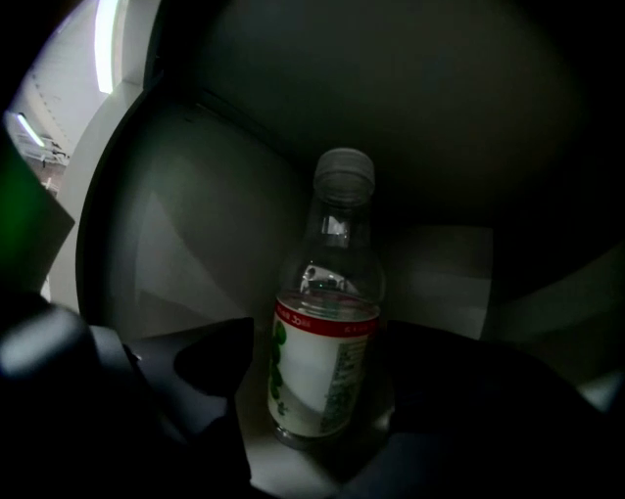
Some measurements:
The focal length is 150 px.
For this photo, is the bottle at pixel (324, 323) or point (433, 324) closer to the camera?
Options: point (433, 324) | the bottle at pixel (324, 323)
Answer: the bottle at pixel (324, 323)
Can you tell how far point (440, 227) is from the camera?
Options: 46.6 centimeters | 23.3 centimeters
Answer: 23.3 centimeters
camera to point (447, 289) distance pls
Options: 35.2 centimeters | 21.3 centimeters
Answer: 21.3 centimeters
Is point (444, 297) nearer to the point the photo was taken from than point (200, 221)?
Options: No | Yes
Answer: No
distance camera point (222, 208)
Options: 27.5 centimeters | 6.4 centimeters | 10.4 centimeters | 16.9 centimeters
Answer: 10.4 centimeters
